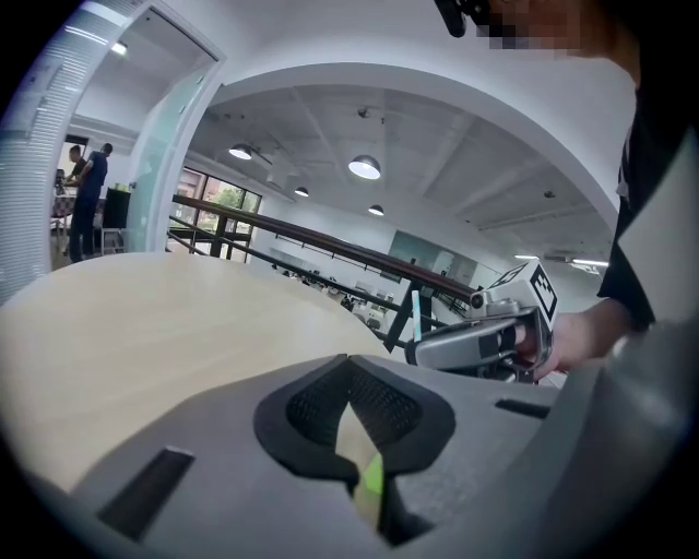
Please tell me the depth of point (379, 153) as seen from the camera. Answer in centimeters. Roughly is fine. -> Close to 352 centimeters.
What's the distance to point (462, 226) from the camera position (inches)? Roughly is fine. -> Approximately 215 inches.
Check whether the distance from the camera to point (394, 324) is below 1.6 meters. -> Yes.
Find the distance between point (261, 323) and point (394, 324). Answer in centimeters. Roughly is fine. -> ~65 centimeters
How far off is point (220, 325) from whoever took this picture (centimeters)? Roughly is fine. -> Around 29 centimeters.
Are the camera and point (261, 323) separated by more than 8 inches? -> Yes.
